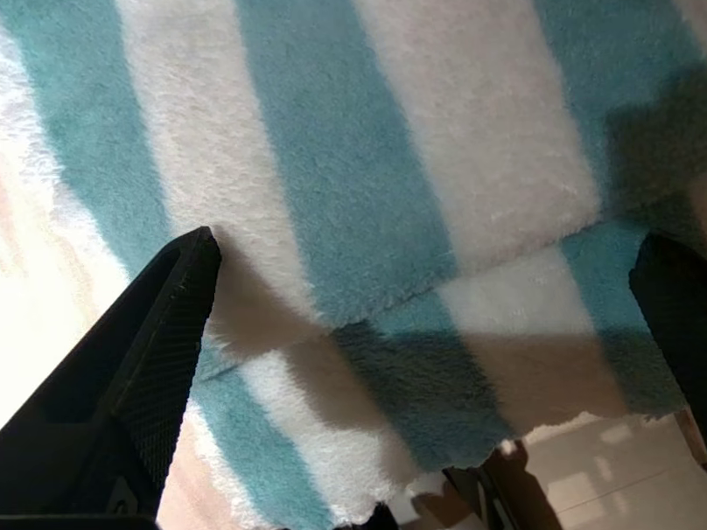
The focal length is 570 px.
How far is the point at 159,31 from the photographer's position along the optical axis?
0.471ft

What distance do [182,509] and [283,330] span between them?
0.355 feet

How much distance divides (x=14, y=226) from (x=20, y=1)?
90 mm

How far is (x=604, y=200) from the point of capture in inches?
4.32

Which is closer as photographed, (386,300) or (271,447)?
(386,300)

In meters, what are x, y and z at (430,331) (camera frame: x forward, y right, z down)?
(0.139, 0.019, 0.017)

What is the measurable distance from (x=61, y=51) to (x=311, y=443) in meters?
0.122

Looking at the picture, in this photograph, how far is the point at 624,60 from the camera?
0.385 feet

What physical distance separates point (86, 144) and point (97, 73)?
1.8cm

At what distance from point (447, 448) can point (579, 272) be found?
0.189 feet

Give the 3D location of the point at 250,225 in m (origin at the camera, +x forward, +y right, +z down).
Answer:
(0.133, -0.024, -0.009)

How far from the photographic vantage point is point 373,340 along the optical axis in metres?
0.142

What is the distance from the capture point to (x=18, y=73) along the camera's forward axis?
5.89 inches

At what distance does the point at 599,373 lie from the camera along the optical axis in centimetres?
13.7

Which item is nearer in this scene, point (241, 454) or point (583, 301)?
point (583, 301)

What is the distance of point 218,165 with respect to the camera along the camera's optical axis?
13.5 cm

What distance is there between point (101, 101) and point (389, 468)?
0.120m

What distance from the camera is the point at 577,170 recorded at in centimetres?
11.1

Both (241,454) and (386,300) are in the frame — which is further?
(241,454)

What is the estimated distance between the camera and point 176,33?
0.142m

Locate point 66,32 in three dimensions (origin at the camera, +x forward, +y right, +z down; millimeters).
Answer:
(150, -74, -60)
